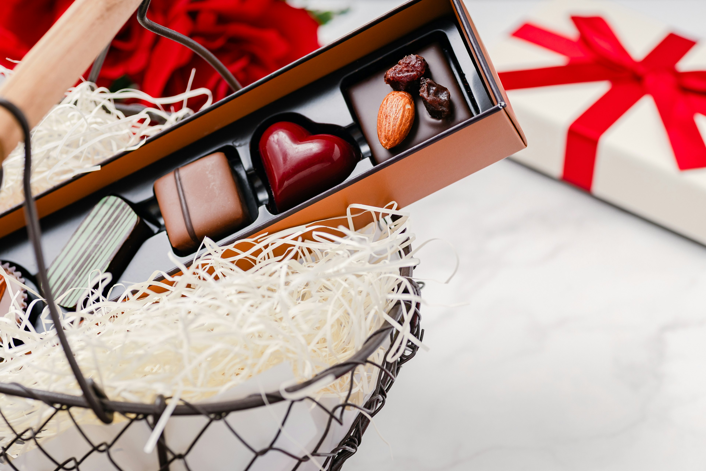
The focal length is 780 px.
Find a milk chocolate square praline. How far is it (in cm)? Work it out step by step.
Position in the image: (200, 202)
Opposite edges: (174, 247), (226, 158)
Size in pixels = sqrt((226 - 174)^2 + (247 - 158)^2) = 103 px
Actual size ≈ 3.6 cm
Depth = focal length * actual size / size in pixels = 780 * 3.6 / 103 = 27.3 cm
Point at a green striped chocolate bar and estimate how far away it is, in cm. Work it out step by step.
Position in the image: (97, 248)
Opposite edges: (55, 296), (133, 210)
Size in pixels = sqrt((133 - 55)^2 + (296 - 210)^2) = 116 px
Actual size ≈ 4.2 cm
Depth = focal length * actual size / size in pixels = 780 * 4.2 / 116 = 28.2 cm
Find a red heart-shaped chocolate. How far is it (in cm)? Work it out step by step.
Position in the image: (303, 162)
Opposite edges: (262, 161), (355, 163)
Size in pixels = sqrt((355 - 262)^2 + (163 - 161)^2) = 93 px
Actual size ≈ 3.2 cm
Depth = focal length * actual size / size in pixels = 780 * 3.2 / 93 = 26.8 cm
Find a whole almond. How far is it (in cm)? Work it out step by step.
Position in the image: (395, 118)
Opposite edges: (387, 148), (402, 92)
Size in pixels = sqrt((402 - 387)^2 + (148 - 92)^2) = 58 px
Actual size ≈ 2.0 cm
Depth = focal length * actual size / size in pixels = 780 * 2.0 / 58 = 26.9 cm
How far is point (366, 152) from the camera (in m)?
0.28
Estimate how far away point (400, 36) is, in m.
0.28
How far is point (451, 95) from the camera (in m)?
0.27
